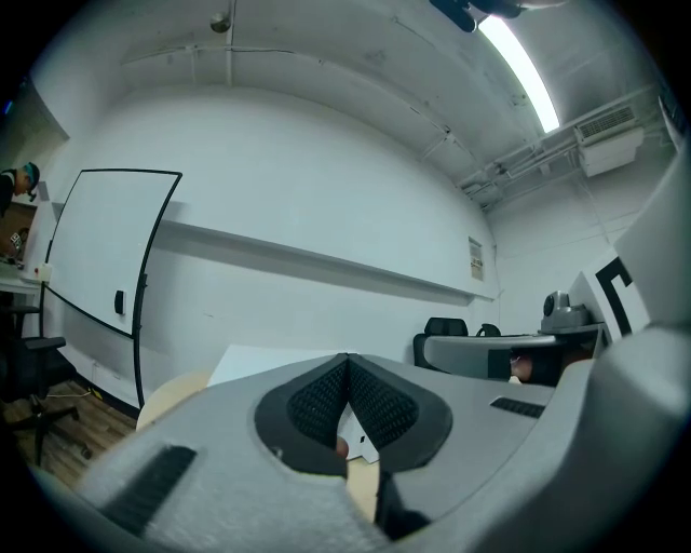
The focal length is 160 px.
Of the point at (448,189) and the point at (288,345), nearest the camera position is the point at (288,345).
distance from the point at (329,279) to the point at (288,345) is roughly 20.0 inches
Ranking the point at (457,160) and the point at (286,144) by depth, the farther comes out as the point at (457,160).
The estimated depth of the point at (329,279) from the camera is 43.6 inches.
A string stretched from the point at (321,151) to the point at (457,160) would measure 66.5 inches.
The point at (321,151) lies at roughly 43.4 inches from the camera.
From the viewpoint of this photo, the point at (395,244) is 47.8 inches away.
